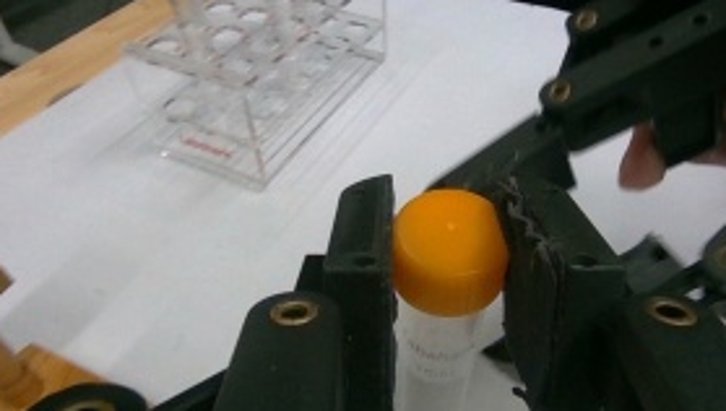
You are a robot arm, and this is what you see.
Input: Give me the range from the camera to the orange cap located at (x=448, y=251). Roughly is fine.
Output: 8 cm
Input: I'd like the distance from the camera to the surface at (x=199, y=342). Roughly is fine.
Output: 26 cm
Input: Which one is more in the foreground, the surface at (x=74, y=284) or the surface at (x=186, y=123)?
Output: the surface at (x=74, y=284)
Input: Estimate the distance between the camera and the surface at (x=363, y=50). Roughly is fine.
Output: 42 cm
Input: Could you check which is nearer to the camera, the surface at (x=331, y=87) or the surface at (x=511, y=152)?
Output: the surface at (x=511, y=152)
Input: distance from camera to the surface at (x=313, y=401)? Roughly is fine.
Output: 6 cm
